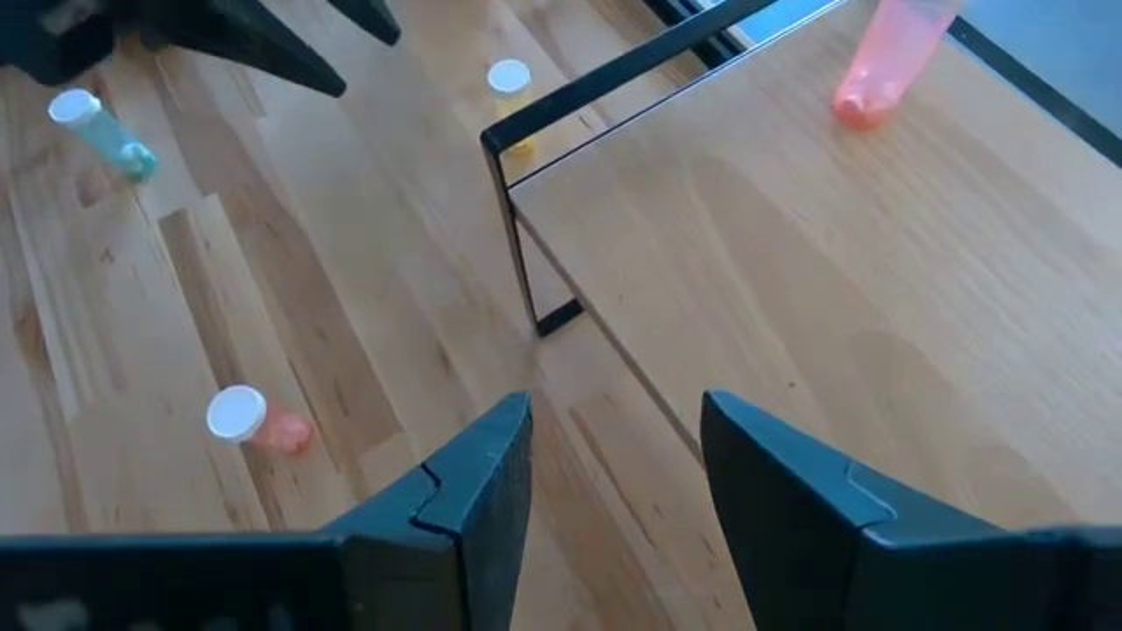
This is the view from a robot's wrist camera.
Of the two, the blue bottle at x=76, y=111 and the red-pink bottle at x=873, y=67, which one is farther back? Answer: the blue bottle
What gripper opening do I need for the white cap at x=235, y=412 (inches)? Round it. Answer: 1 inch
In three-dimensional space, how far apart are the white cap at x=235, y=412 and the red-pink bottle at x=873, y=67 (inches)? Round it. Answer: 13 inches
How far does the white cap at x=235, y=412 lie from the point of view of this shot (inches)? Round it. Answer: 11 inches
